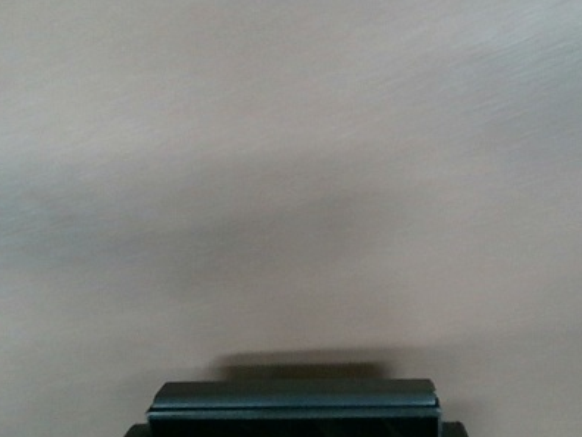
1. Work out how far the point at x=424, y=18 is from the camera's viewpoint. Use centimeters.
14.8 centimeters.
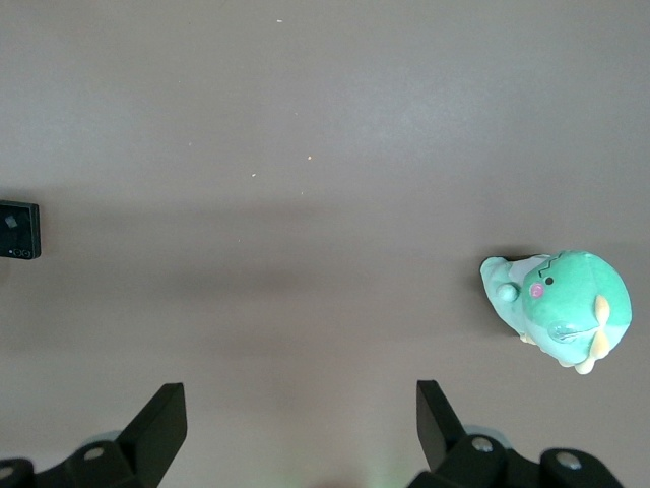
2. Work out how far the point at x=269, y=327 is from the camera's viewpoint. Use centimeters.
60.4 centimeters.
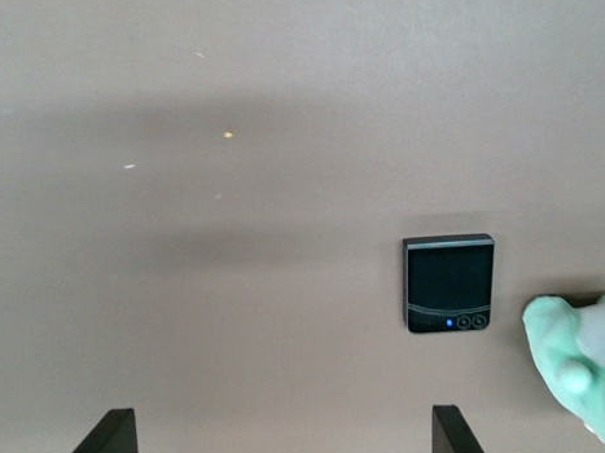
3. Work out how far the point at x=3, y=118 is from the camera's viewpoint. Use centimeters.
38.9 centimeters.
